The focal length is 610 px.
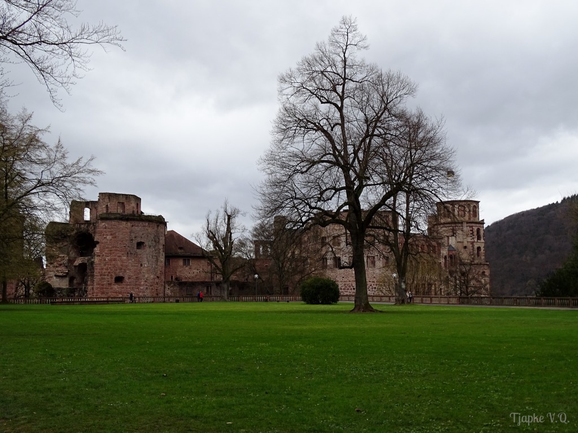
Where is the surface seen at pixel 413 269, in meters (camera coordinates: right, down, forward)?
(11.41, 4.84, 56.28)

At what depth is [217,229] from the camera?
69688mm

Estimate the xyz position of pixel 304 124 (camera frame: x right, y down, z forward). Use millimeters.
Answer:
(743, -4415, 29359)

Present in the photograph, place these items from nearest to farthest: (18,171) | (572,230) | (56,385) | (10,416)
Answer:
(10,416), (56,385), (18,171), (572,230)

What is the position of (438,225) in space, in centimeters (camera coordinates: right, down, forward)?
(796, 50, 3272)

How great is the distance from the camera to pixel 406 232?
106ft

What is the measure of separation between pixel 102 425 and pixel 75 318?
18124 millimetres

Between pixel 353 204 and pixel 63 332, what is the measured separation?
15170 millimetres

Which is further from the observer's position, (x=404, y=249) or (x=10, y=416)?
(x=404, y=249)

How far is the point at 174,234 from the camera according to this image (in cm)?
7844

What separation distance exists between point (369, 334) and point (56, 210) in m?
18.1

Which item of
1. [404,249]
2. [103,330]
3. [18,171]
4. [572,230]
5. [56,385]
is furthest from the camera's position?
[572,230]

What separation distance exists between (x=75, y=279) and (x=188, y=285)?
42.5 ft

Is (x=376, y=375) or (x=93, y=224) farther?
(x=93, y=224)

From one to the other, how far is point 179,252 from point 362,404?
6749cm

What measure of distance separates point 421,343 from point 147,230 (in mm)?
53205

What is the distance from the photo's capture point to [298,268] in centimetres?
6931

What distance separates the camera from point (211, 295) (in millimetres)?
66938

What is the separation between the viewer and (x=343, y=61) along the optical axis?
30141mm

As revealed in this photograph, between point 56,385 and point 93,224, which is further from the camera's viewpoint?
point 93,224

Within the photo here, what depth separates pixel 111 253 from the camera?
61.5 m

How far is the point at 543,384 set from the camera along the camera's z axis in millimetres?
8805

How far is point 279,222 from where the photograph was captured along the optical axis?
28.2m
